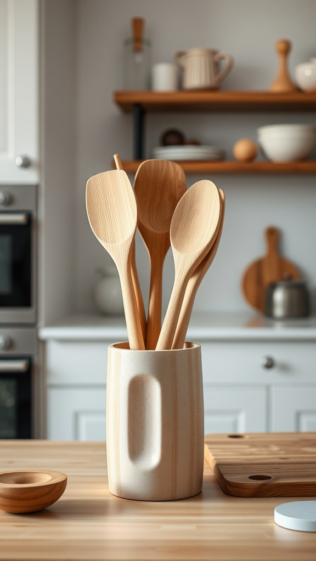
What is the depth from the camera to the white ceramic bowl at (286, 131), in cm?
236.5
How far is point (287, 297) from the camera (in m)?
2.291
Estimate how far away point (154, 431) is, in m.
0.674
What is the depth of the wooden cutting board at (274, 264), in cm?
260.7
